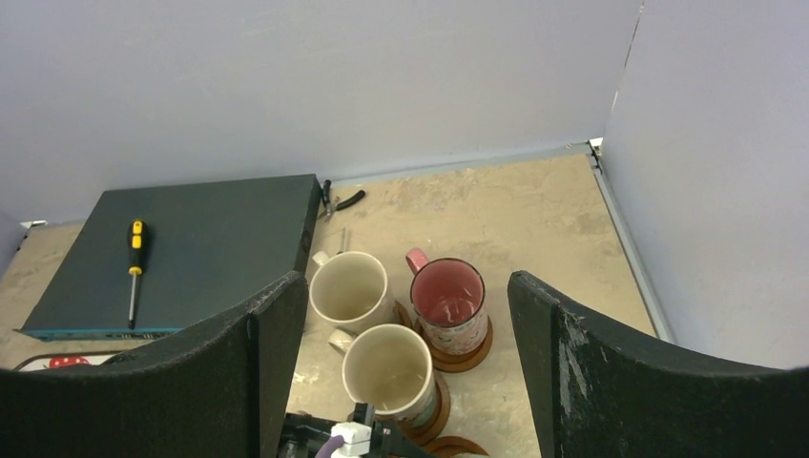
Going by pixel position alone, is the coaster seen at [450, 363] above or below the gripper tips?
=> Below
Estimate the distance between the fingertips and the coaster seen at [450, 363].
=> 0.429 m
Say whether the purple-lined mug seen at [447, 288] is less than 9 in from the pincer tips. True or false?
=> False
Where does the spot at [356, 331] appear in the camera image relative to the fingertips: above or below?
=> Below
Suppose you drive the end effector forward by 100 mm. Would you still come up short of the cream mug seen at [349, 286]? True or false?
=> True
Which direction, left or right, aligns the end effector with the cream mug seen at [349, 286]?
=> Left
